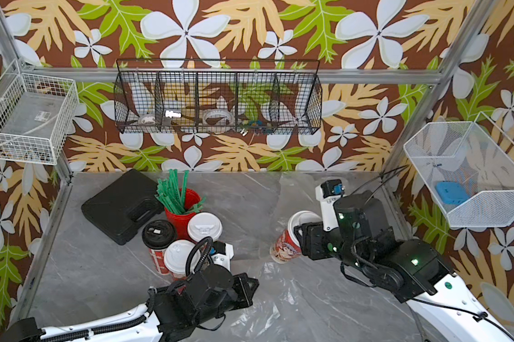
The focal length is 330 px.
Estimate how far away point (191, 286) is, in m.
0.585
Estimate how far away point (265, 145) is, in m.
1.176
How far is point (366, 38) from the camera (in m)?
0.890
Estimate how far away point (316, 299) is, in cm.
93.1
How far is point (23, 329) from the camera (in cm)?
44.3
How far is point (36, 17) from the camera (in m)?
0.847
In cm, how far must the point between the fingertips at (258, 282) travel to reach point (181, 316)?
23.9
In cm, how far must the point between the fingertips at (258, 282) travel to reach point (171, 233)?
24.9
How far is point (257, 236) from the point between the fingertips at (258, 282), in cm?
31.2
